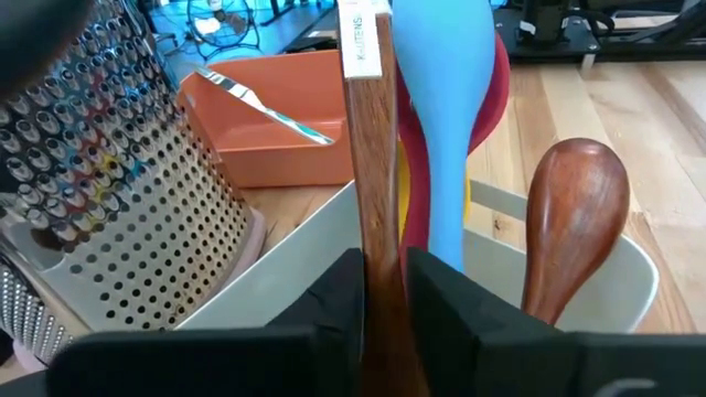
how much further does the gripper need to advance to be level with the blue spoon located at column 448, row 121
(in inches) 1.2 in
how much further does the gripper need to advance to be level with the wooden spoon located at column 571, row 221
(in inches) 1.3 in
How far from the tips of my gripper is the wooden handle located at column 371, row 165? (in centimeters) 3.4 cm
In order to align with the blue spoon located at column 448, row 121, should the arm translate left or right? right
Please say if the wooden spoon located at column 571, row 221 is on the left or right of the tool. right
